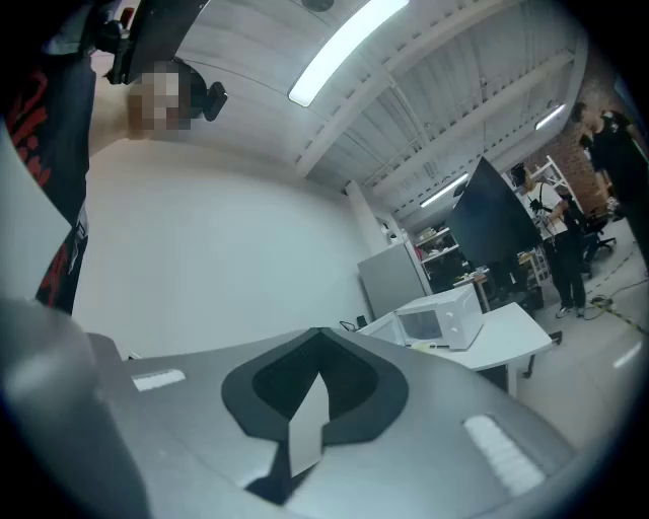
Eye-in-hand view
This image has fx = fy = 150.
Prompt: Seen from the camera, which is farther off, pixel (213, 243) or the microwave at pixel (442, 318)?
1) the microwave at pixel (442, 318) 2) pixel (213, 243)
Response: 2

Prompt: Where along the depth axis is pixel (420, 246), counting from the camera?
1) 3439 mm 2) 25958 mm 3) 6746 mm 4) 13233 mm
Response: 1

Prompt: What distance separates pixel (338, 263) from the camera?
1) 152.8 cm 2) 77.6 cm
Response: 1

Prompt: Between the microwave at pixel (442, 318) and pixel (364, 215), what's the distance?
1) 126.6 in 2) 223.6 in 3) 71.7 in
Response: 3

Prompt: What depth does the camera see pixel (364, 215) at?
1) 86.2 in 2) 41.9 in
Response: 1

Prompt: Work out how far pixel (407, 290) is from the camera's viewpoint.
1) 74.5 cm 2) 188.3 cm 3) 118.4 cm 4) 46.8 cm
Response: 3

